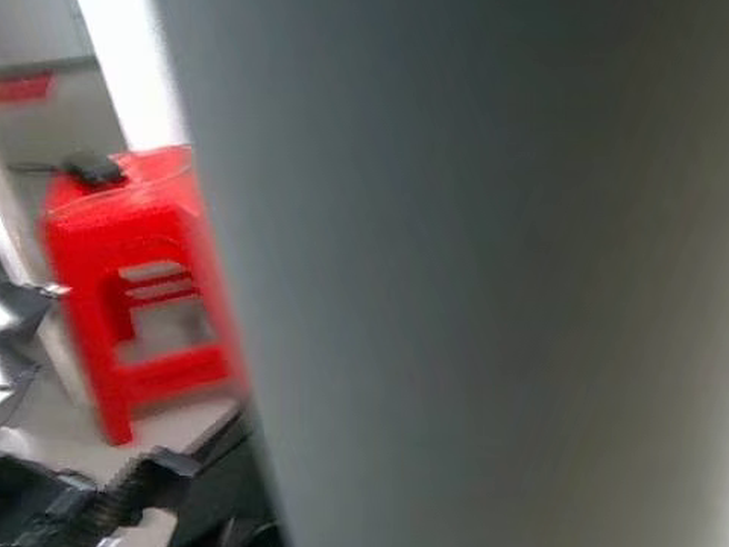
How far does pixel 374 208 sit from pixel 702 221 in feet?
0.082

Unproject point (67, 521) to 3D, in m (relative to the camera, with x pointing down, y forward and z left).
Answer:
(0.054, 0.139, 0.065)

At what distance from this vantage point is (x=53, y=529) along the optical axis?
0.136 m

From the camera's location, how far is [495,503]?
0.184 feet

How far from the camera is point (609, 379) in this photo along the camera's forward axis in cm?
5.0

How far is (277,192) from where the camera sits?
0.051 m

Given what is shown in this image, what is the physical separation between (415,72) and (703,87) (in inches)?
0.82

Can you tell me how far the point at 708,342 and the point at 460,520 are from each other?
0.091 ft

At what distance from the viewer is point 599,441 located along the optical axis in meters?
0.052

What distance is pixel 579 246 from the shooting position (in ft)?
0.149

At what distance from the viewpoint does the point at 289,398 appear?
0.059 meters

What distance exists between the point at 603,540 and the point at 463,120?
4.2cm

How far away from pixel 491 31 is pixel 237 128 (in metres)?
0.022

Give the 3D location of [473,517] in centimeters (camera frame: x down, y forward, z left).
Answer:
(2.3, 5.7, -1.0)

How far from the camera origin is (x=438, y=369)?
5.1cm

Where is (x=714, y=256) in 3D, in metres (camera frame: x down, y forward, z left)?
(-0.001, 0.045, -0.027)

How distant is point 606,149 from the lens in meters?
0.043
